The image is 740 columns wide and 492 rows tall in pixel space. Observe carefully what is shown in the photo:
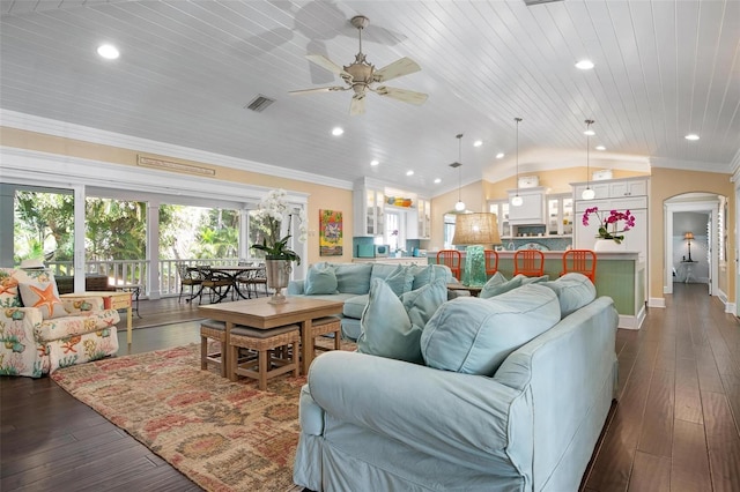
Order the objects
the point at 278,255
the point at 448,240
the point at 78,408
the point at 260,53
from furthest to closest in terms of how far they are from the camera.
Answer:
the point at 448,240, the point at 260,53, the point at 278,255, the point at 78,408

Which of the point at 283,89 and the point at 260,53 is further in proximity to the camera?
the point at 283,89

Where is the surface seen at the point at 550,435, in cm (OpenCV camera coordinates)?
(61, 64, 136)

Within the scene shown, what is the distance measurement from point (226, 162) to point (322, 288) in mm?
3393

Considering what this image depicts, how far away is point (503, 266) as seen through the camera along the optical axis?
6.28 m

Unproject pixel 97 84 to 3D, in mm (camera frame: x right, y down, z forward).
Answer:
(-3088, -1829, 4566)

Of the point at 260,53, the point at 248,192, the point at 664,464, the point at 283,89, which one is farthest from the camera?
the point at 248,192

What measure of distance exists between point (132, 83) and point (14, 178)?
6.08 ft

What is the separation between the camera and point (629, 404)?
2760mm

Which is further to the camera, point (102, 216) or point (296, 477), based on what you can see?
point (102, 216)

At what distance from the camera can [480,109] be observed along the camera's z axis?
6359mm

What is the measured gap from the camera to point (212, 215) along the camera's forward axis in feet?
34.1

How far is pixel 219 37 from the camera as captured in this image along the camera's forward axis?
4086mm

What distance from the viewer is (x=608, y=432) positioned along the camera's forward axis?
2.35 m

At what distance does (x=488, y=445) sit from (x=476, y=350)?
305mm

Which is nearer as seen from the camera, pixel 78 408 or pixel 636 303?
pixel 78 408

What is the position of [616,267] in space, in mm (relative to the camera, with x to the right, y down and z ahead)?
(3365, 292, 5488)

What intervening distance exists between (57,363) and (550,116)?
686 centimetres

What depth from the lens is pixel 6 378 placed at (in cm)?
328

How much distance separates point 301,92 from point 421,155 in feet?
16.3

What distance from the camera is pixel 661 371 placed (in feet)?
11.4

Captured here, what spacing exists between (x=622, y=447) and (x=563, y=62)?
141 inches

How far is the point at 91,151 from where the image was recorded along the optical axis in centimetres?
536
